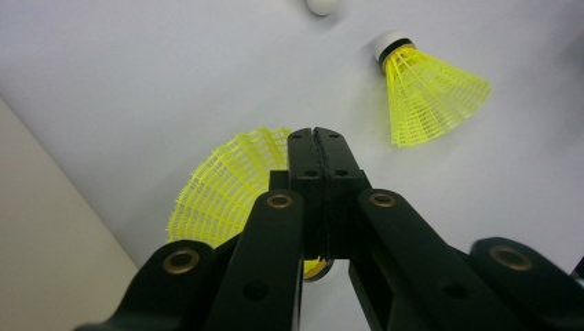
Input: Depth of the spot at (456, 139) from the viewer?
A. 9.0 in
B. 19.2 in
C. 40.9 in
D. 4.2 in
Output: A.
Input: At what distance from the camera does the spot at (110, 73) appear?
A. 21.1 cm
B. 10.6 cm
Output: A.
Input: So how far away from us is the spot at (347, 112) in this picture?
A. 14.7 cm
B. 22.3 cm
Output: B.
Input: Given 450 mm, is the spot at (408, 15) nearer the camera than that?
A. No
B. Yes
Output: B.
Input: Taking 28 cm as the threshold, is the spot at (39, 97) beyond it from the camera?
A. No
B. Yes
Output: A.
